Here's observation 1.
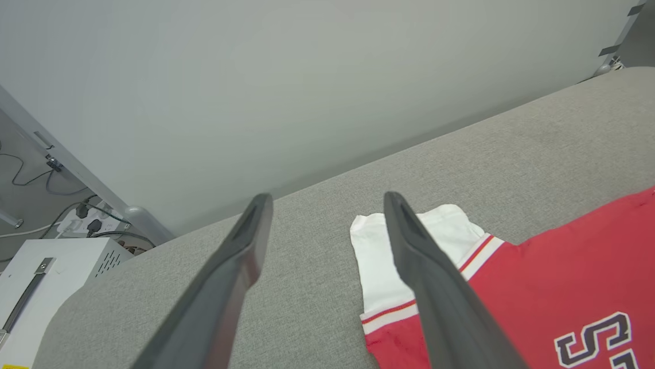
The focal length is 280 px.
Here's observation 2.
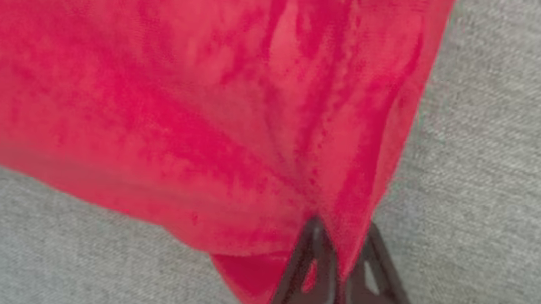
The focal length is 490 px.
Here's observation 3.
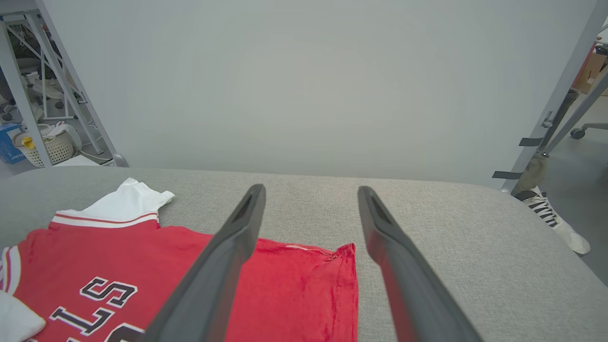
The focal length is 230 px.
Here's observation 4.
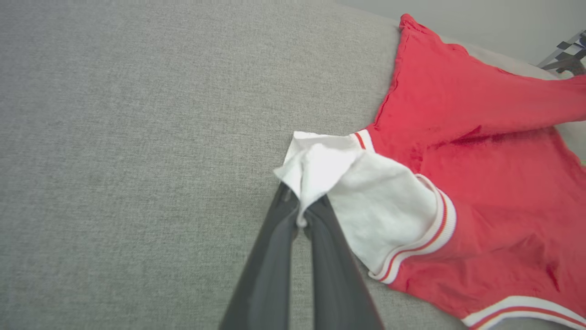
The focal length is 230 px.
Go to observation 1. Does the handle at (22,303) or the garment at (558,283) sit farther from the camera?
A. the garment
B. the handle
B
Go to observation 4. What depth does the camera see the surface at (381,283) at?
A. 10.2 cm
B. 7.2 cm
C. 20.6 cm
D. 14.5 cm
D
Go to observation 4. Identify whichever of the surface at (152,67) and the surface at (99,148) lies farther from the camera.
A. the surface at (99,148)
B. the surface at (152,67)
B
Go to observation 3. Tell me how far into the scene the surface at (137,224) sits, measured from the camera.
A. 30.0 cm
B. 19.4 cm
A
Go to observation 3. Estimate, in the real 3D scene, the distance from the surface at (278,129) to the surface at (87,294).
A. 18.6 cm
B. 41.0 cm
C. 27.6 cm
B
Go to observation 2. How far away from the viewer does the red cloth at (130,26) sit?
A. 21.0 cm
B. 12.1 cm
B
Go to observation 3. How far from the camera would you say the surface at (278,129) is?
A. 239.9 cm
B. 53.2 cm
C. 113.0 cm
B
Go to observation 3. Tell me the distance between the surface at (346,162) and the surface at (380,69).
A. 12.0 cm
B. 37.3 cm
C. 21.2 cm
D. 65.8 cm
C
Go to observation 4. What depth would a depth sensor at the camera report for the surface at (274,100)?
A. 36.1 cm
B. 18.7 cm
B
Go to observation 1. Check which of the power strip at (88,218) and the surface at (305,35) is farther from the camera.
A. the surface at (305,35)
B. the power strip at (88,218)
B
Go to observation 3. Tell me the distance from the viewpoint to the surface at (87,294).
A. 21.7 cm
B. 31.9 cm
A
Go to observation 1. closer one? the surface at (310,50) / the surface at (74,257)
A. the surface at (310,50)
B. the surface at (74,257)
A
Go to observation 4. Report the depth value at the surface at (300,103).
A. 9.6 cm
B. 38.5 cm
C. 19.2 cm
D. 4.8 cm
C
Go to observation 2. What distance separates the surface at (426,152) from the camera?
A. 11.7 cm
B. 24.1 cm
A
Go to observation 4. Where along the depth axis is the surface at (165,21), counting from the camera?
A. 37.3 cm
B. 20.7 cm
B
